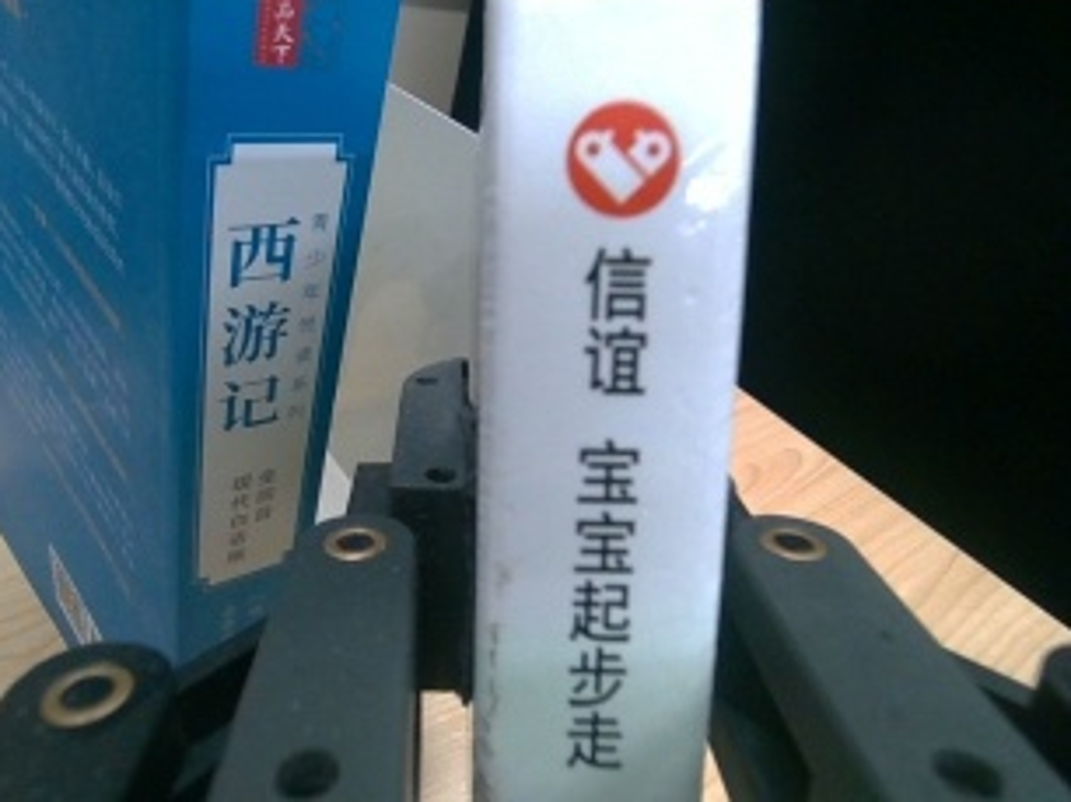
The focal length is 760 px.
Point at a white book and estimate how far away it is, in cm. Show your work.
Location: (621, 57)
Opposite edges: (481, 387), (733, 396)
Apparent size = √((733 − 481)² + (396 − 387)²) = 252 px
Real size ≈ 2.0 cm
Distance from the camera = focal length × real size / apparent size = 760 × 2.0 / 252 = 6.0 cm
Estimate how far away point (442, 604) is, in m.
0.084
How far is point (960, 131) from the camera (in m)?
0.626
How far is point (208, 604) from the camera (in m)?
0.145
